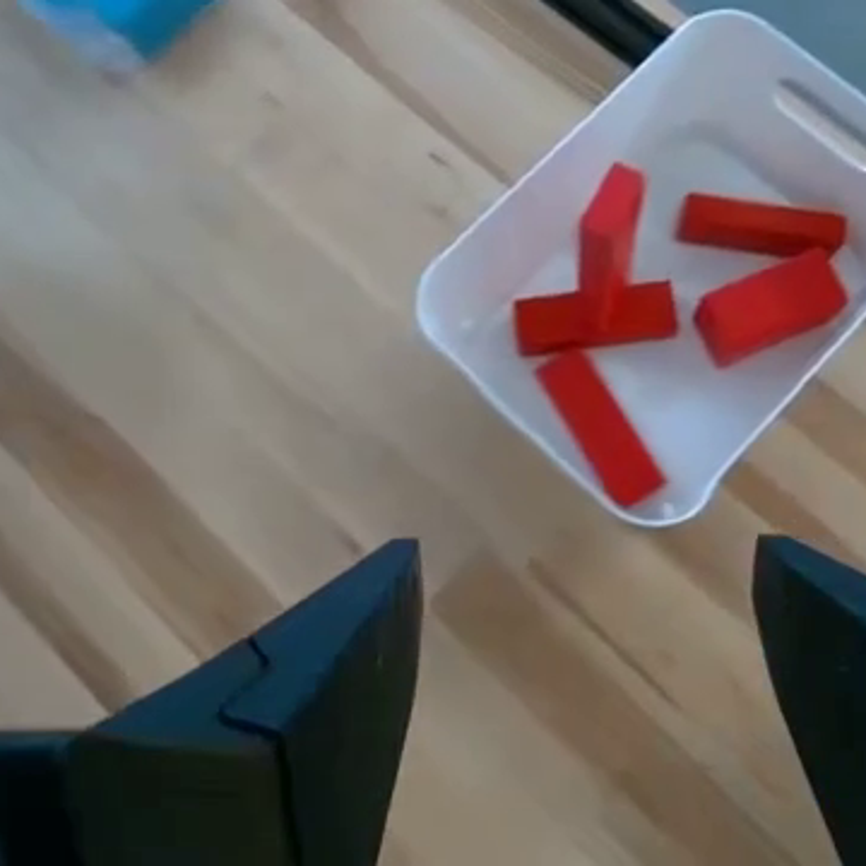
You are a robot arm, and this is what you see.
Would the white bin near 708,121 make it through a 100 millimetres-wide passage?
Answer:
Nope.
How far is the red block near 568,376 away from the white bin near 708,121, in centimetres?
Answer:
15.3 centimetres.
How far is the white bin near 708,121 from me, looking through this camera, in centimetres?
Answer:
39.4 centimetres.
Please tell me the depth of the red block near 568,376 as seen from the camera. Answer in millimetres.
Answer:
364 millimetres.
